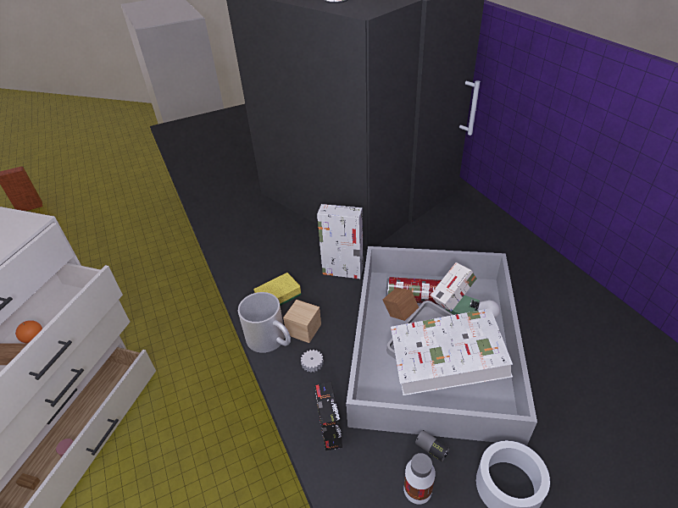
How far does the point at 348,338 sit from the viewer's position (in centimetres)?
98.3

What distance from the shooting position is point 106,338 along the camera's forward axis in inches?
60.61

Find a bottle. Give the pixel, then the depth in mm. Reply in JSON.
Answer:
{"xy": [419, 478], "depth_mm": 692}

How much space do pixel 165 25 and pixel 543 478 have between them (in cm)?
199.8

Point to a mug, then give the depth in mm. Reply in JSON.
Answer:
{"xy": [265, 330], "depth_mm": 924}

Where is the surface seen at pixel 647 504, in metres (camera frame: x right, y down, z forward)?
(0.463, 0.376, 0.721)

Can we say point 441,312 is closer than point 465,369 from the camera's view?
No

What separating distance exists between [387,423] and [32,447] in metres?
1.226

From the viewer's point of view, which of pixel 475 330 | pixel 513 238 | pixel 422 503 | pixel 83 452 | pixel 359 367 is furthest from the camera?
pixel 83 452

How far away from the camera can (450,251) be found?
105.6 cm

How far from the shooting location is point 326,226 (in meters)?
1.029

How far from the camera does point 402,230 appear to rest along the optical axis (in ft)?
4.065

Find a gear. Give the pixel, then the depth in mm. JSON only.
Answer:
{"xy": [312, 361], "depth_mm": 927}

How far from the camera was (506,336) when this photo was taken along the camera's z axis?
95.4 cm

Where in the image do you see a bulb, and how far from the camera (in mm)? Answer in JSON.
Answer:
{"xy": [486, 306], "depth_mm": 933}

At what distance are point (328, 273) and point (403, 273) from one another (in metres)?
0.175

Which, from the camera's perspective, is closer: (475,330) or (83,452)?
(475,330)

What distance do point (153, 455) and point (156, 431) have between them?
0.290 ft

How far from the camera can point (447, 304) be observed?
0.930 metres

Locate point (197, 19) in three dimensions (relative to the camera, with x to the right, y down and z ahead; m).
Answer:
(-0.575, -0.954, 1.954)

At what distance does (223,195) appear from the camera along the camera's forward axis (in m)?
1.401
